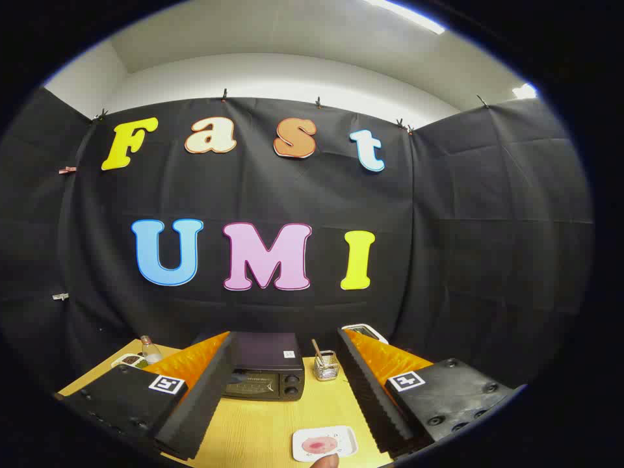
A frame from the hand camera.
(1) Depth to the surface at x=340, y=94, please. Give it in centimetres. Leave out the unit.
Solution: 110.9
(2) what is distance of the surface at x=343, y=273 to the camera
Give it in centimetres. Leave out the unit.
Solution: 91.2
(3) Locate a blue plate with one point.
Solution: blue plate not visible
